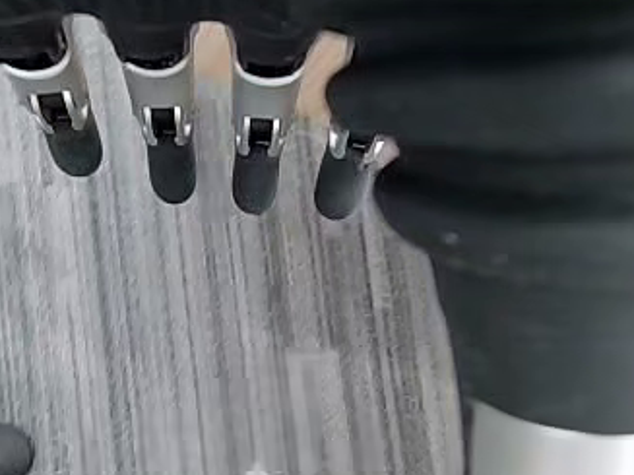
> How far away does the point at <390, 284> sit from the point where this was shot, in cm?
80.4 centimetres
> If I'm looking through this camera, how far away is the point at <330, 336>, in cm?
73.8 centimetres
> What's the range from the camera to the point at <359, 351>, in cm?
75.5 centimetres
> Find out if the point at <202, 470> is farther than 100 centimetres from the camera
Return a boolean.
false
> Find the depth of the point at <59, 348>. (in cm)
57.2 centimetres
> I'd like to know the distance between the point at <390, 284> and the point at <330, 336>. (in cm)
11.5 centimetres
